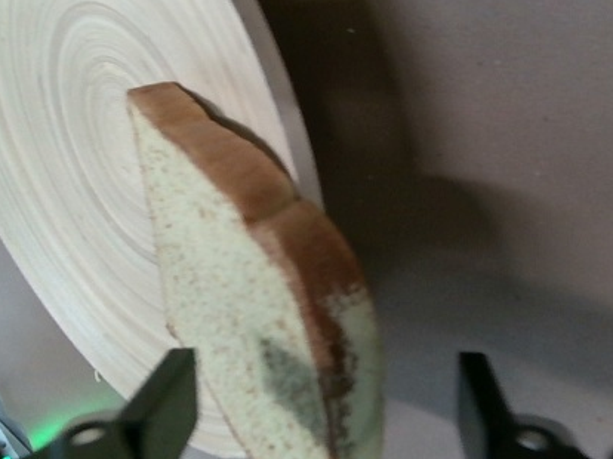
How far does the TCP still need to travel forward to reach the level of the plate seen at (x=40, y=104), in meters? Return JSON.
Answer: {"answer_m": 0.146}
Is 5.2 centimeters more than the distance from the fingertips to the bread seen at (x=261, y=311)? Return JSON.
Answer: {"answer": true}
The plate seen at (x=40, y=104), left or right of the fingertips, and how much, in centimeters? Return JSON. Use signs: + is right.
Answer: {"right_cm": -16.0}
